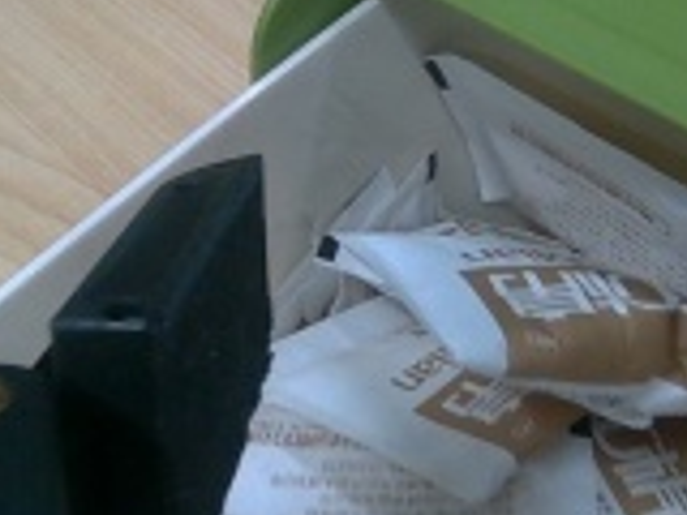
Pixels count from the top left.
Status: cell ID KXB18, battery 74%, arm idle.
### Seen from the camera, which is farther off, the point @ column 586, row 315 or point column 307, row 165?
point column 307, row 165

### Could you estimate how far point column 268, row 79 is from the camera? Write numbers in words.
fourteen centimetres

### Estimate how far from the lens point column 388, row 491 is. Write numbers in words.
thirteen centimetres

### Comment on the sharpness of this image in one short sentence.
The image is soft and blurry, with little fine detail.

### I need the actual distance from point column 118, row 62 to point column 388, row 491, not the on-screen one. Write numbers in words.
twenty-one centimetres

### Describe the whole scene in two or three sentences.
A white-walled container holds a pile of small white paper packets, some with brown panels and white lettering. A black gripper finger reaches in from the lower left. Light wood-grain surface shows at the upper left, and something green runs along the top right.

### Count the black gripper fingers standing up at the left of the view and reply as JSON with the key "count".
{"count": 1}

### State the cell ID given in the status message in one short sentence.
The cell ID is KXB18.

